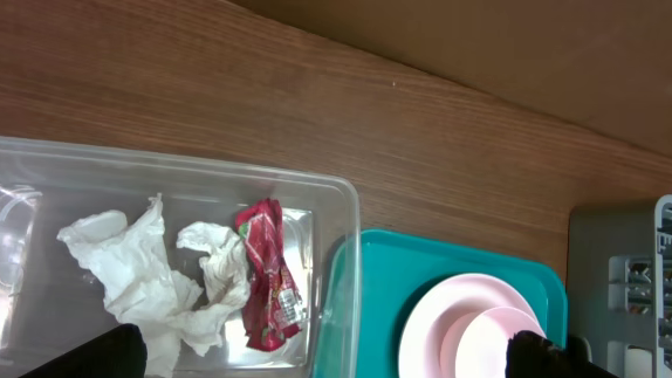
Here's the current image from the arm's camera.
Prompt: Does the pale pink plate near (471, 293) lie closer than 6.7 inches to the tips of the claw?
Response: no

Prompt: Does the pink bowl near (479, 335) lie closer than 6 inches to the tips of the claw?
Response: no

